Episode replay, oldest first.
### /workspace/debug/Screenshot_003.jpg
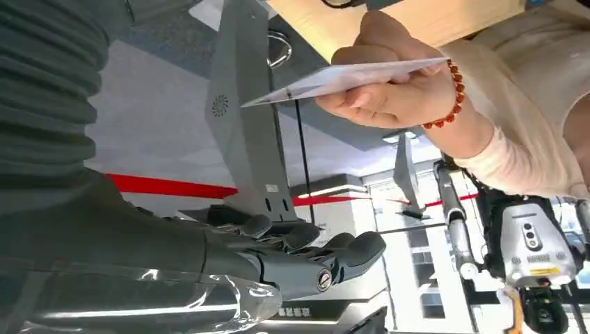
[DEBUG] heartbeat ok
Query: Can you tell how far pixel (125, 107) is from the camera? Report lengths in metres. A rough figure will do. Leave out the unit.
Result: 2.1
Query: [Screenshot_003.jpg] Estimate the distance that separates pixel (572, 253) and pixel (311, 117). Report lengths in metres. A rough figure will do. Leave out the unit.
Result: 2.1
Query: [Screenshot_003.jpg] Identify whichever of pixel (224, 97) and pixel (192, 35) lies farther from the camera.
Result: pixel (192, 35)
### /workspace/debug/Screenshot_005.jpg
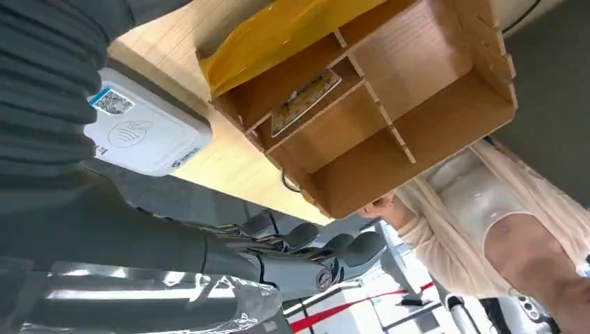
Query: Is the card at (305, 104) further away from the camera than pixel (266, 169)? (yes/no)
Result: no
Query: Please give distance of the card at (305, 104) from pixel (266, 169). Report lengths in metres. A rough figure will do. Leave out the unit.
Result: 0.3
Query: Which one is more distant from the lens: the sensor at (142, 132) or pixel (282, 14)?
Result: sensor at (142, 132)
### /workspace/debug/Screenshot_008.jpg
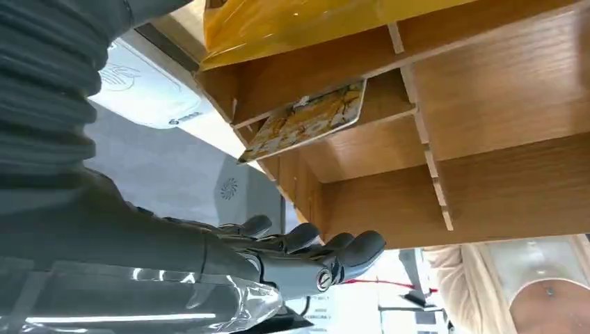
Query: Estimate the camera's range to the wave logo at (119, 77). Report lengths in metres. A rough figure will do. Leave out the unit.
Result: 0.2
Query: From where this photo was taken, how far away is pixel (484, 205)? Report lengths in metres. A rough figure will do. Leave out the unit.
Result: 0.2
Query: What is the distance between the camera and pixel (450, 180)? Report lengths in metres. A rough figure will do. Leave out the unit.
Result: 0.2
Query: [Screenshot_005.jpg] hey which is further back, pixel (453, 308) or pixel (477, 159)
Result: pixel (453, 308)
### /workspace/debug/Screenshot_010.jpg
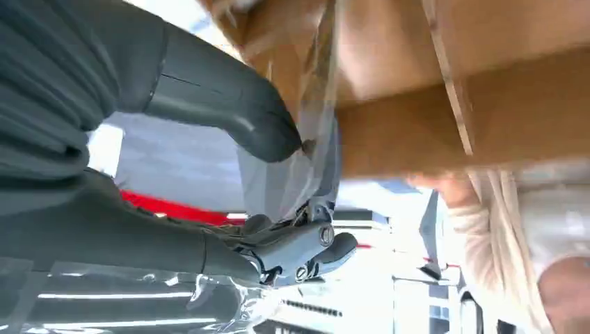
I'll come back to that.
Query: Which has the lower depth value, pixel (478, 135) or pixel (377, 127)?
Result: pixel (478, 135)
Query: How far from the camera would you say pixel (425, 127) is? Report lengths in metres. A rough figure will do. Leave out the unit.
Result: 0.2
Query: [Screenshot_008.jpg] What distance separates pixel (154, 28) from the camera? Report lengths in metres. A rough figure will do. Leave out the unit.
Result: 0.2
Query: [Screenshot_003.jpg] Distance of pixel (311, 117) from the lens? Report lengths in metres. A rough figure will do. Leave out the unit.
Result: 2.9
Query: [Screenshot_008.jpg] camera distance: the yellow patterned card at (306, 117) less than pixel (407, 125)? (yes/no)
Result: yes
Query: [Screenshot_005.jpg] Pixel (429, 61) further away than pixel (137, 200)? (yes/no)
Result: no
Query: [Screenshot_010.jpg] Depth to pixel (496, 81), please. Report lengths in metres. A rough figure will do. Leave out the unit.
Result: 0.2
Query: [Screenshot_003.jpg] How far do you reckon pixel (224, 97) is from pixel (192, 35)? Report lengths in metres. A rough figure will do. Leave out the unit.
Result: 0.6
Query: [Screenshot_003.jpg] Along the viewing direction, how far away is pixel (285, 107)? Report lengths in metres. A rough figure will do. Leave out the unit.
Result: 2.5
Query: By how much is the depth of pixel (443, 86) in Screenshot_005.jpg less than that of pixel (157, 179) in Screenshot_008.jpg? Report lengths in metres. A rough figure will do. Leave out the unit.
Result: 2.3
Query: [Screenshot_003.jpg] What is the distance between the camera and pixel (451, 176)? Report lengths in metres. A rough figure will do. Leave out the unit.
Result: 1.7
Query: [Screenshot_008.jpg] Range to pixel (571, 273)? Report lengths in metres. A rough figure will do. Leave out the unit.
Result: 0.6
